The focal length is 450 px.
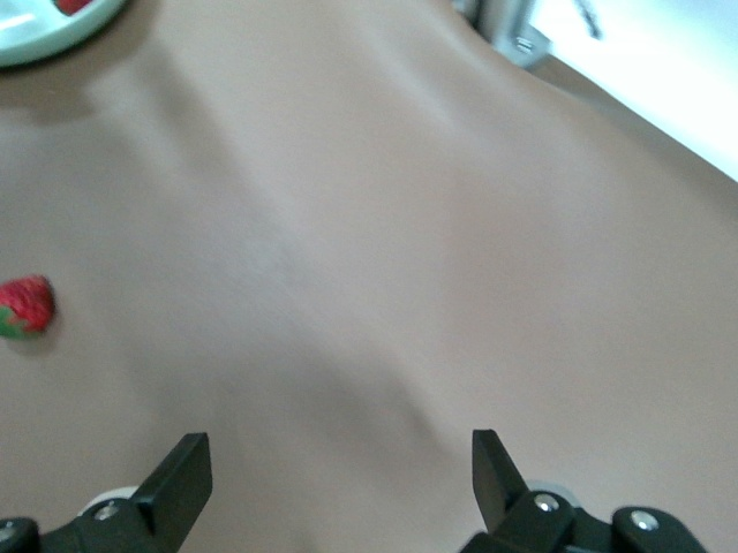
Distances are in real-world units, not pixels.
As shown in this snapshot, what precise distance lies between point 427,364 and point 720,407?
145mm

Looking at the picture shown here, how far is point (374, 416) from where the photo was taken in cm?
22.1

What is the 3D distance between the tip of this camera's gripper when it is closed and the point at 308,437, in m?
0.060

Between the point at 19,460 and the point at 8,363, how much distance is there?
51mm

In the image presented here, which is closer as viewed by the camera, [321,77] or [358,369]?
[358,369]

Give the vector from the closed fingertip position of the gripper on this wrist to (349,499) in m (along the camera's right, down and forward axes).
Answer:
(0.001, 0.043, 0.043)

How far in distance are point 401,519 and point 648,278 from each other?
0.181 metres

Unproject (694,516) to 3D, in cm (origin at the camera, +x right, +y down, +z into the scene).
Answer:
(14.7, 10.9, 20.1)

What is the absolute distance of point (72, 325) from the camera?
0.240 m

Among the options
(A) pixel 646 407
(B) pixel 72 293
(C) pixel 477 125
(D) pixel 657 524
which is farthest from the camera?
(C) pixel 477 125

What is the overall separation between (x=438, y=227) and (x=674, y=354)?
5.48 inches

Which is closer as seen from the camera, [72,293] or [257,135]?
[72,293]

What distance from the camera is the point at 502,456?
5.04 inches

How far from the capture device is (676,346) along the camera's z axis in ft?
0.753

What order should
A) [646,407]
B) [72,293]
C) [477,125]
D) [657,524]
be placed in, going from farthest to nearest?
[477,125] → [72,293] → [646,407] → [657,524]

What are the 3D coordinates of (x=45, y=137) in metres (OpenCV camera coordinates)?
(-0.215, -0.093, 0.291)

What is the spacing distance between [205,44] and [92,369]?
0.235 m

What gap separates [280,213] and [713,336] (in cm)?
24.3

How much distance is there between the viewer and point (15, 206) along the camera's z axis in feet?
0.888

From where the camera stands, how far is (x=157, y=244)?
258 millimetres

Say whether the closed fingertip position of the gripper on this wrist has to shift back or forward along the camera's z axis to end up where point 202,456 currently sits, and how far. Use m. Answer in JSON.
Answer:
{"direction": "back", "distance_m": 0.021}

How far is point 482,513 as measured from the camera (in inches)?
5.36

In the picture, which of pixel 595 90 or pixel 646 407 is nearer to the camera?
pixel 646 407

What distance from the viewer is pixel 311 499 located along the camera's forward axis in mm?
207

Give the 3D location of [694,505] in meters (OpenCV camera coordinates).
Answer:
(0.148, 0.104, 0.203)

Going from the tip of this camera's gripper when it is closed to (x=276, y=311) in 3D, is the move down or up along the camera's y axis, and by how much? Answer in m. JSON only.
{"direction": "up", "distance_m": 0.042}

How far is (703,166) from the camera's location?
26.9cm
